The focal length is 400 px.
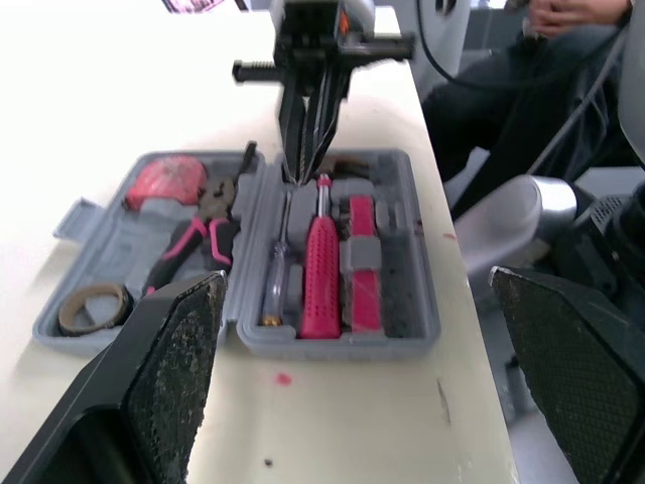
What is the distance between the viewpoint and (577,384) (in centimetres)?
6.9

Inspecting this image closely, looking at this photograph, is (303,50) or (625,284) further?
(625,284)

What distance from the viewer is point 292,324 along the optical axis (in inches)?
9.38

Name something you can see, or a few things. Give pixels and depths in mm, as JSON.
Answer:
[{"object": "thin screwdriver", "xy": [275, 273], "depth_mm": 268}, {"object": "pink-handled screwdriver", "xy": [320, 266], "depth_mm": 257}, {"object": "red tape measure", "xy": [164, 180], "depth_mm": 337}, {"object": "tape roll", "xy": [89, 307], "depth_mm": 251}, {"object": "pliers", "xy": [198, 237], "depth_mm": 284}]

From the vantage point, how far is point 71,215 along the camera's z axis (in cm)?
30.7

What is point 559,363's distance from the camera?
75 millimetres

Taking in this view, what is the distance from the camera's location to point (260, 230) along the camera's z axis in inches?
11.51

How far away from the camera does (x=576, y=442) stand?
7.0 centimetres

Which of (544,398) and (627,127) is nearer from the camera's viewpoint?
(544,398)

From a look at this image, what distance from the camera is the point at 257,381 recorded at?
224mm

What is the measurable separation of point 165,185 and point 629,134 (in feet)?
1.107

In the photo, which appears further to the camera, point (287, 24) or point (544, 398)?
point (287, 24)

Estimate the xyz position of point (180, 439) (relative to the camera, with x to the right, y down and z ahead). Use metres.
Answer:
(-0.026, 0.035, 0.070)

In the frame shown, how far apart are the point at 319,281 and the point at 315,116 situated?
99mm

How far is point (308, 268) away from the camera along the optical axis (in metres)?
0.260

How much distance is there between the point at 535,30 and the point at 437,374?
2.628 feet

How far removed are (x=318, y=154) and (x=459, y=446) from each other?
17.0 cm

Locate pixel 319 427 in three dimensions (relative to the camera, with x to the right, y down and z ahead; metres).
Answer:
(-0.003, 0.096, 0.206)
